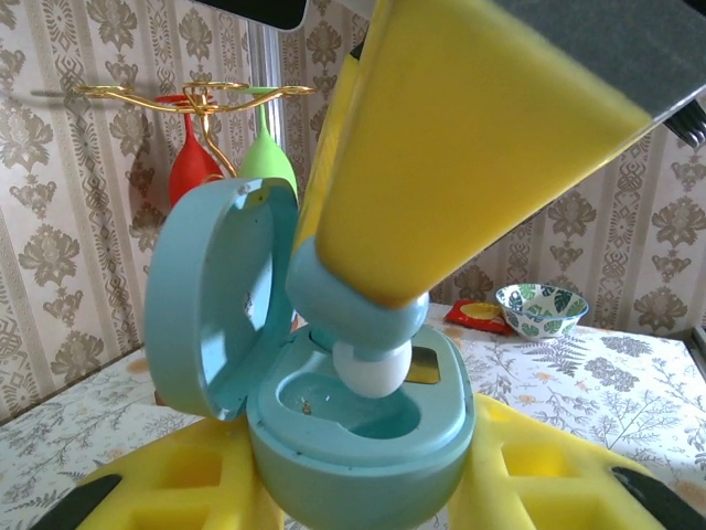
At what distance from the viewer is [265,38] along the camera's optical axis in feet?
2.47

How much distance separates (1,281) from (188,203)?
532 mm

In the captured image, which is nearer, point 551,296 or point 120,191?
point 120,191

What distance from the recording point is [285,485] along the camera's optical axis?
64 millimetres

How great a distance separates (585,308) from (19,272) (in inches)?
27.55

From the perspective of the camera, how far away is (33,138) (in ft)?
1.55

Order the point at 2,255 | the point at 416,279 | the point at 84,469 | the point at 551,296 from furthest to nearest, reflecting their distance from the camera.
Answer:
the point at 551,296
the point at 2,255
the point at 84,469
the point at 416,279

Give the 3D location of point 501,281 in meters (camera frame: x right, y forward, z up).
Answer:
(0.247, 0.735, -0.026)

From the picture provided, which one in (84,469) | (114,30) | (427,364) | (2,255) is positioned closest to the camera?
(427,364)

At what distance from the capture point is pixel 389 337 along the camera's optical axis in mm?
61

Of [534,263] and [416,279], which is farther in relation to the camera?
[534,263]

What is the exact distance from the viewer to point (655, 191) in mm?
606

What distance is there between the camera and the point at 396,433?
7.2cm

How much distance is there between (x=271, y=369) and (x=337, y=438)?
2.2 cm

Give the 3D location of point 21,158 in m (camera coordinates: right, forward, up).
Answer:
(-0.364, 0.462, 0.116)

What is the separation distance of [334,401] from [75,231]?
0.57m

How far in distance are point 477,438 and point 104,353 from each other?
629mm

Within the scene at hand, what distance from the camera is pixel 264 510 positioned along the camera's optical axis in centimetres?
6.8

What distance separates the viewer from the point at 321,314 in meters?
0.06

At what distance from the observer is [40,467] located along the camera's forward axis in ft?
1.31

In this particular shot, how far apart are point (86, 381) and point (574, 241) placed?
0.71m

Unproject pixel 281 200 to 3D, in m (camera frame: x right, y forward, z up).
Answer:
(-0.016, 0.093, 0.014)

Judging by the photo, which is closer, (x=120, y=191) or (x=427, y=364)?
(x=427, y=364)
